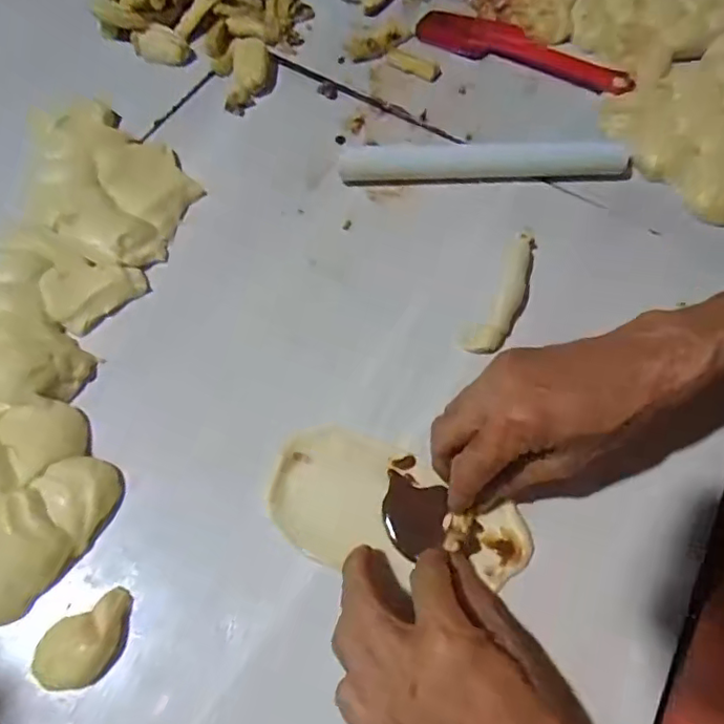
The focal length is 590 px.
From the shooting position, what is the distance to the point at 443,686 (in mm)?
251

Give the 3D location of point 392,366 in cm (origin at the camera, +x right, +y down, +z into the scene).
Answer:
(2.4, 0.4, 45.7)

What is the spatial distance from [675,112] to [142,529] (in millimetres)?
548

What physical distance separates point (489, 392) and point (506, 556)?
10.5 cm

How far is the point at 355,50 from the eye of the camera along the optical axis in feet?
1.75

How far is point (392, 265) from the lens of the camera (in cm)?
43.8

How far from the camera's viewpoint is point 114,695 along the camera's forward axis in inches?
13.34

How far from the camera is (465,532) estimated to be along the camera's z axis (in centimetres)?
34.8

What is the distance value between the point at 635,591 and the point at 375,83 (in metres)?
0.46

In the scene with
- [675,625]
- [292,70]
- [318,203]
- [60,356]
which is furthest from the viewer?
[292,70]

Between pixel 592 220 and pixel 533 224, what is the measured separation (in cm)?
4.8

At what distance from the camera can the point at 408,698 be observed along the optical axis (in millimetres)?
252

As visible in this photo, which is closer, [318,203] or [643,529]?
[643,529]

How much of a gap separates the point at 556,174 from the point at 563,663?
1.205 feet

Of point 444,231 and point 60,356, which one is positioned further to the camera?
point 444,231

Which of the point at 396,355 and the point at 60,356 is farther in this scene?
the point at 396,355

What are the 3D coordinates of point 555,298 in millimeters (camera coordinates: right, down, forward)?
(163, -53, 493)

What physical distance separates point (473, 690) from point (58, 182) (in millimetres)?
424

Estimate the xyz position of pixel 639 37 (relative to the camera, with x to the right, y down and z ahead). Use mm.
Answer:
(256, -300, 541)

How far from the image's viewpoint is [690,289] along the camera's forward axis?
473 millimetres

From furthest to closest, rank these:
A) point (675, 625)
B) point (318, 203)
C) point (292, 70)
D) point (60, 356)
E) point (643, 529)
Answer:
point (292, 70) → point (318, 203) → point (643, 529) → point (60, 356) → point (675, 625)

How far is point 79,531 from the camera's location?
33.5cm

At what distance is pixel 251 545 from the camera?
0.45 meters
